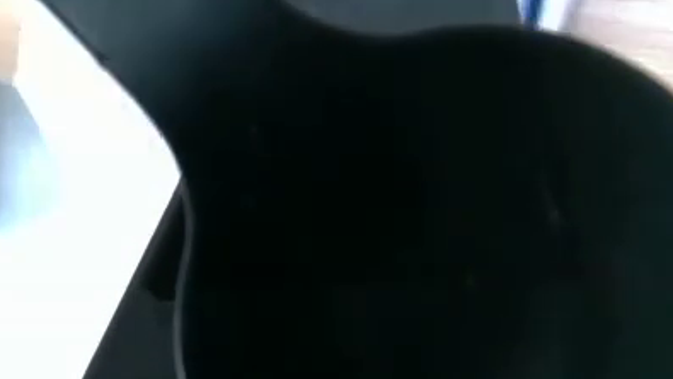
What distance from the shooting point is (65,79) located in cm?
36.7

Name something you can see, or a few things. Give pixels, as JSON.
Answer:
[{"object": "dark box", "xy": [135, 362]}]

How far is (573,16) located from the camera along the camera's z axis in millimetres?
299

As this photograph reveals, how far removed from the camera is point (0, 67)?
1.706ft

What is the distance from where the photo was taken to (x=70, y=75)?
1.214ft

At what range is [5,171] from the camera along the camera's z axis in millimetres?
1649

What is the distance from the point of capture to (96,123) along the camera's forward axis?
37.4 cm
